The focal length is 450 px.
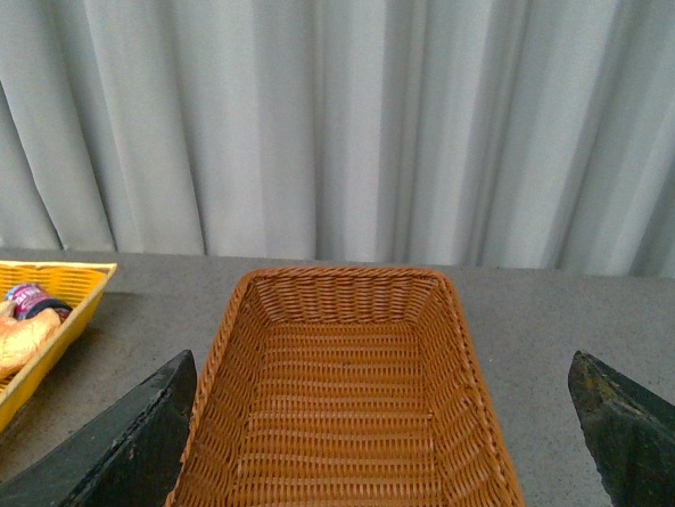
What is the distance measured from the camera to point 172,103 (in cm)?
58.8

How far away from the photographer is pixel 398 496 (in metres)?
0.352

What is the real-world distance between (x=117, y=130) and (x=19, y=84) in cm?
12.2

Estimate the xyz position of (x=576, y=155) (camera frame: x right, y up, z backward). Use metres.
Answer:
(0.314, 0.129, -0.594)

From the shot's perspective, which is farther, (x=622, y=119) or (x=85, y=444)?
(x=622, y=119)

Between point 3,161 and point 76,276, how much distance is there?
225mm

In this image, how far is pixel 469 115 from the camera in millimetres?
582

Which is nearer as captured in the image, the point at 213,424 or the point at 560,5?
the point at 213,424

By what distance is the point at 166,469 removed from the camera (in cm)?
8.4

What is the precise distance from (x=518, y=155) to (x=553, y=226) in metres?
0.115

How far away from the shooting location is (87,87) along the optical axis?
1.954 ft

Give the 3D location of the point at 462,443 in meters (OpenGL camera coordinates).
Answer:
(0.101, -0.154, -0.363)

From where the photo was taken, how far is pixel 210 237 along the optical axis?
705 millimetres

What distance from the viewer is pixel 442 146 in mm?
619

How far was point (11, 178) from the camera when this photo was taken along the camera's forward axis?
0.640 metres

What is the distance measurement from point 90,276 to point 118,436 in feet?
1.809

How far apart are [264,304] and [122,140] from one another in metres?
0.295

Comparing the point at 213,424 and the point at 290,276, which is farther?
the point at 290,276

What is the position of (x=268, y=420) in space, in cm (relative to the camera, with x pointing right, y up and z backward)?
(-6.4, -15.4, -41.3)

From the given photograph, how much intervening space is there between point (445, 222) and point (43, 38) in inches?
22.55

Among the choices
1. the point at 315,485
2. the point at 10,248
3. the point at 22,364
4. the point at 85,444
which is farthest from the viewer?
the point at 10,248

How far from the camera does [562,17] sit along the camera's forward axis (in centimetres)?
53.1

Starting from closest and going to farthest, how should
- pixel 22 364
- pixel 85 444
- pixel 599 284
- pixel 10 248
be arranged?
1. pixel 85 444
2. pixel 22 364
3. pixel 599 284
4. pixel 10 248
